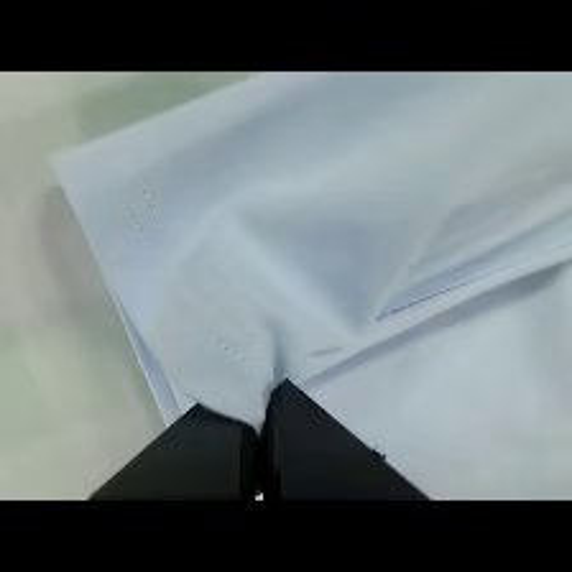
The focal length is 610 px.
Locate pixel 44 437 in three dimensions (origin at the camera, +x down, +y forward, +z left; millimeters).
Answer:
(47, 203, 73)

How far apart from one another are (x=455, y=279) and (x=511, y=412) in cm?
5.6

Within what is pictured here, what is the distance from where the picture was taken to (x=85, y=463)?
0.21 meters

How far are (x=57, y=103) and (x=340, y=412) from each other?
5.44 inches

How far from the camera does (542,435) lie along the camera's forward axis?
228mm

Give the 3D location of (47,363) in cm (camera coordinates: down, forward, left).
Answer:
(2.2, 20.1, 7.2)

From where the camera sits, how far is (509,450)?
0.23 meters

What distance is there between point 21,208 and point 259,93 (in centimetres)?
8.3

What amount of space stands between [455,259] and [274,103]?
80 mm

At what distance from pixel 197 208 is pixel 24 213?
0.06 metres

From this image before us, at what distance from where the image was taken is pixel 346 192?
19.7 centimetres

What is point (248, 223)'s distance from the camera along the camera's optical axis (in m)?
0.19

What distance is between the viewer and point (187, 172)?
0.19m

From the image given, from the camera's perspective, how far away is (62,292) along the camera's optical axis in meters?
0.20

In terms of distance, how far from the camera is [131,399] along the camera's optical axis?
20.6 centimetres

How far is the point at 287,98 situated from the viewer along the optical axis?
0.19m

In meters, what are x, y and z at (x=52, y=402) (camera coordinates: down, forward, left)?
(0.035, 0.202, 0.071)

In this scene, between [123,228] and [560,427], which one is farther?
[560,427]

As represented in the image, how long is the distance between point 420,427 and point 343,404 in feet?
0.10
